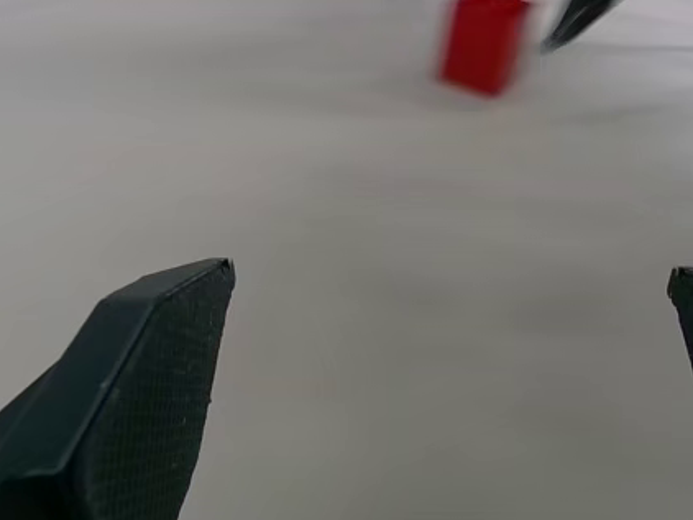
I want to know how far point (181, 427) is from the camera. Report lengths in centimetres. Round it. 8 cm
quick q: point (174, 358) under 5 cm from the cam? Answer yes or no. No
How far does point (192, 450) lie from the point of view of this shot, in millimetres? 85 mm
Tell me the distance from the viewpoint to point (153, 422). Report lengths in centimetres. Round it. 7 cm
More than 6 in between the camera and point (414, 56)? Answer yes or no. Yes
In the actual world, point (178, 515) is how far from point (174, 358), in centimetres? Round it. 2 cm
